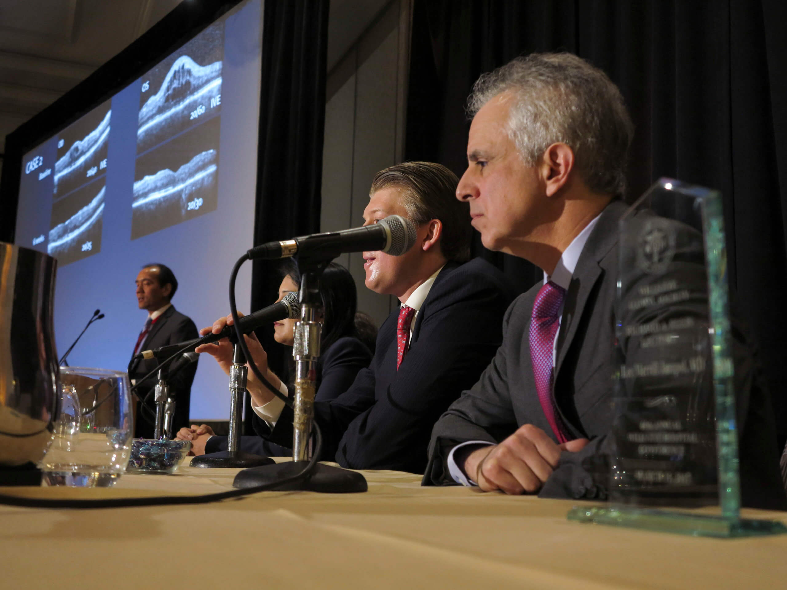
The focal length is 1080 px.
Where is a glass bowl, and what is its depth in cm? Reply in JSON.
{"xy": [156, 455], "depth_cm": 125.5}
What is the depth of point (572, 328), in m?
1.186
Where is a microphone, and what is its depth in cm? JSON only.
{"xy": [346, 241], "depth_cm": 115.3}
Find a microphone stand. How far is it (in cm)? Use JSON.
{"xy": [305, 400], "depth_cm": 108.9}
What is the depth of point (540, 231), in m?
1.422
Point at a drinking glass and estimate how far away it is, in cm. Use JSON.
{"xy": [90, 430], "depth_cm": 94.4}
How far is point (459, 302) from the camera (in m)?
1.672
